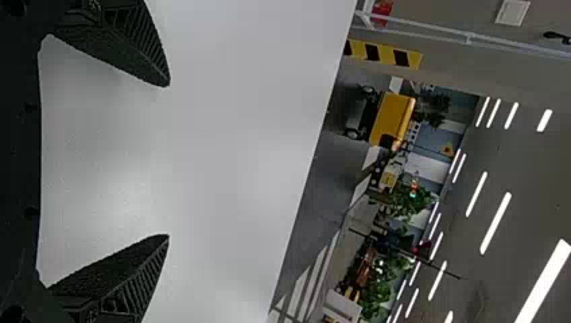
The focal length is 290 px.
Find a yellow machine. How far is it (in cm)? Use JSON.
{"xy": [395, 104], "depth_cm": 376.3}
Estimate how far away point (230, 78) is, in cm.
25.9
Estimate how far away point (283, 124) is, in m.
0.382
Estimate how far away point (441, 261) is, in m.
8.044
